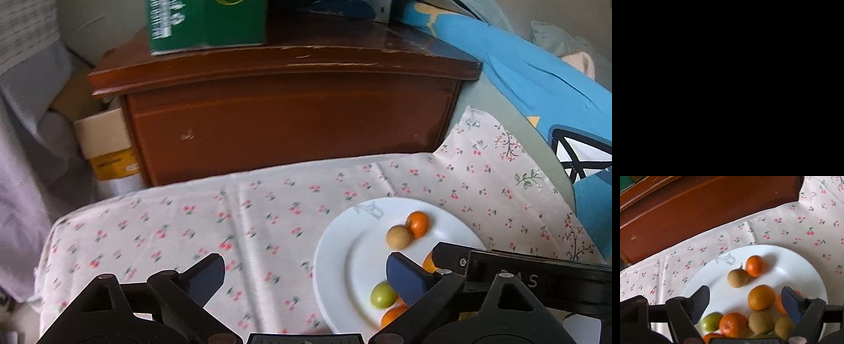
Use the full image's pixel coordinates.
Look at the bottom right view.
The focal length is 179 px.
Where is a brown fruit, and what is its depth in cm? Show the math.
Location: (738, 277)
Edges: (729, 284), (746, 271)
Span in the image = sqrt((746 - 729)^2 + (284 - 271)^2) = 21 px
Real span: about 3.0 cm
Distance from the camera = focal length * real span / span in the image = 179 * 3.0 / 21 = 25.6 cm
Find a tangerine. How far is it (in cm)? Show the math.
Location: (756, 266)
Edges: (747, 258), (763, 274)
Span in the image = sqrt((763 - 747)^2 + (274 - 258)^2) = 23 px
Real span: about 3.0 cm
Distance from the camera = focal length * real span / span in the image = 179 * 3.0 / 23 = 23.3 cm
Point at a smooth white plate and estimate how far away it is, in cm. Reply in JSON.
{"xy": [802, 269], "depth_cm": 22.7}
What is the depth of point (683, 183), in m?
0.28
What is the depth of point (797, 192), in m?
0.34
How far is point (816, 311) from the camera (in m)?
0.08
